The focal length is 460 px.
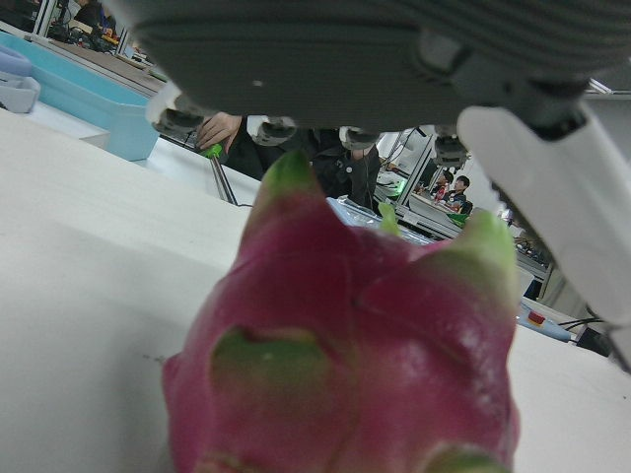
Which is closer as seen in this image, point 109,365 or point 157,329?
point 109,365

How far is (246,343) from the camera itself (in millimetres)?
106

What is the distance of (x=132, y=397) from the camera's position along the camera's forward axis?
0.171 metres

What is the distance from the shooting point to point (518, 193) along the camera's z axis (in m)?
0.081

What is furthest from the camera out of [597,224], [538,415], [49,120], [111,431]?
[49,120]

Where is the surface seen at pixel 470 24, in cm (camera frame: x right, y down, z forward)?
(2.2, -3.0, 6.4)

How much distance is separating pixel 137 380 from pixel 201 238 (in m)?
0.189

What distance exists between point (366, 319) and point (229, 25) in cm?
6.5

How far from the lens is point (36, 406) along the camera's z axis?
0.489 ft

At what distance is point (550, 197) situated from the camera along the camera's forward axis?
3.02 inches

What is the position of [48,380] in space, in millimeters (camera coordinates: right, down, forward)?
(-95, 52, 161)

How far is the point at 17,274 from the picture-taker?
0.689 ft

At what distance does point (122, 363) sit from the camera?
0.187 metres

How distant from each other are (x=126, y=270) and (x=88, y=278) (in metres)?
0.027

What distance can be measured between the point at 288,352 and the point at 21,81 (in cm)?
62.9

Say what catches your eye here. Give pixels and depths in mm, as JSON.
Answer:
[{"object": "fruit", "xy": [345, 366], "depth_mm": 99}]

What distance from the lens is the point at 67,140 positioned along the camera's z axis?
0.441 metres

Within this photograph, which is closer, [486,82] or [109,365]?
[486,82]
